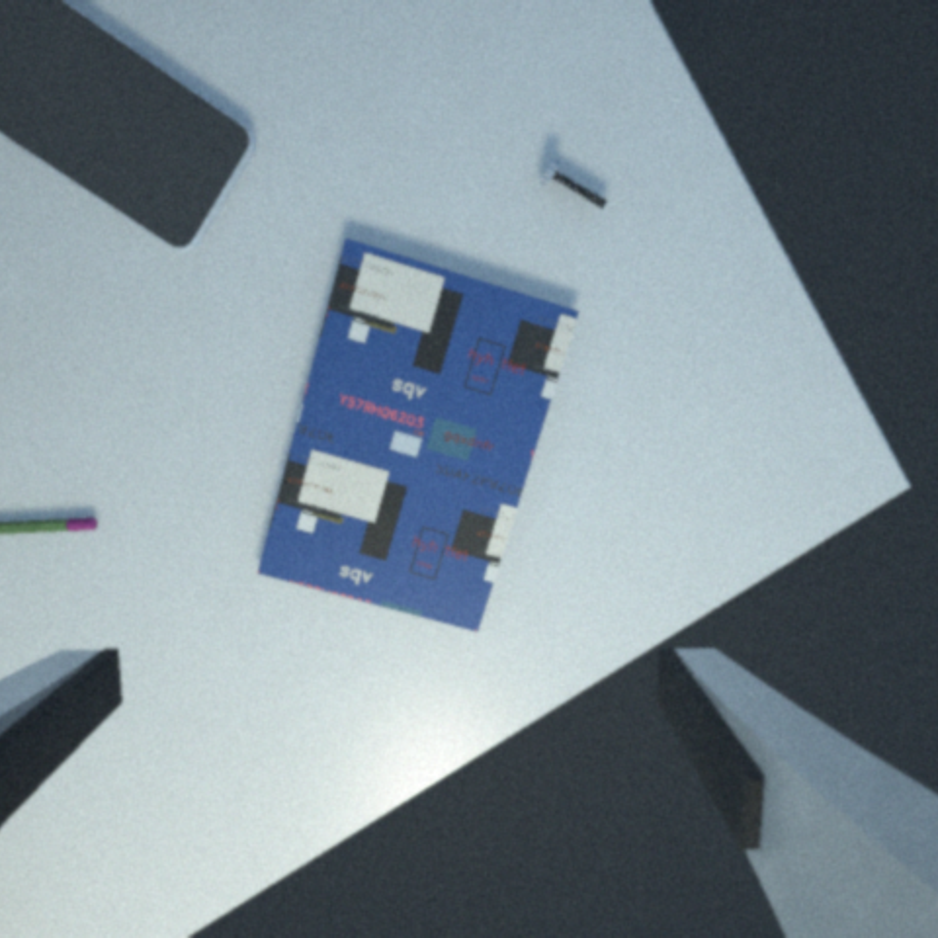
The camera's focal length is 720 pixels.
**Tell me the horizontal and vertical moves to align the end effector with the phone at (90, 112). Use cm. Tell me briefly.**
17.8 cm left and 16.8 cm up, then it's aligned.

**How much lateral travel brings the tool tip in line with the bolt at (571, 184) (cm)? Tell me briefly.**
About 6.9 cm right, I think.

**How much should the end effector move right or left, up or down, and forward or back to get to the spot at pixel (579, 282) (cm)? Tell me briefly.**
That's 7.6 cm right, 8.6 cm up and 31.0 cm forward.

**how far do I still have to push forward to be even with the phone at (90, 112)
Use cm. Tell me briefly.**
That'd be 29.2 cm.

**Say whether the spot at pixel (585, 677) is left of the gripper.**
no

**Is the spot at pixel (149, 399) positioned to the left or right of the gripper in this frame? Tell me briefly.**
Hmm, left.

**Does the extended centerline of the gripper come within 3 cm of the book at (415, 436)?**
yes

